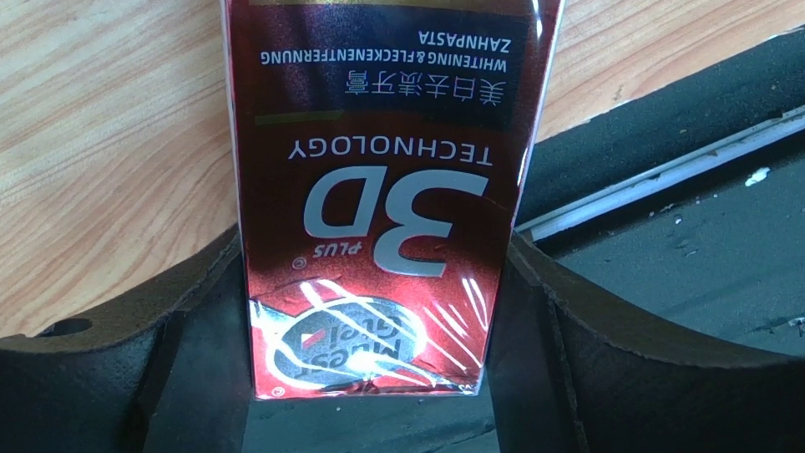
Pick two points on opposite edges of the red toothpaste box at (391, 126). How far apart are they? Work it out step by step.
Physical size: about 5.5 cm
Opposite edges: (232, 126), (536, 126)
Size in pixels = 536 - 232 = 304 px
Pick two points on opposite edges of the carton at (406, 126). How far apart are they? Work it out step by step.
Physical size: about 5.4 cm
Opposite edges: (232, 126), (535, 126)
Size in pixels = 535 - 232 = 303 px
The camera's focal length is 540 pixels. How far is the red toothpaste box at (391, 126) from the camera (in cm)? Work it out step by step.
Distance from the camera = focal length * physical size / size in pixels = 540 * 5.5 / 304 = 9.8 cm
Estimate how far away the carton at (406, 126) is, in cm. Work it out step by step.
Distance from the camera = focal length * physical size / size in pixels = 540 * 5.4 / 303 = 9.6 cm
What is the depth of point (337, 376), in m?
0.121
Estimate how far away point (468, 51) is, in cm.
9.2
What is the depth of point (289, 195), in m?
0.102
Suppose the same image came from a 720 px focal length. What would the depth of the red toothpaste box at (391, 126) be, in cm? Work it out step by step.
Distance from the camera = focal length * physical size / size in pixels = 720 * 5.5 / 304 = 13.0 cm
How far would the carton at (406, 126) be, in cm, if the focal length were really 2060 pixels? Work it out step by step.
Distance from the camera = focal length * physical size / size in pixels = 2060 * 5.4 / 303 = 36.7 cm
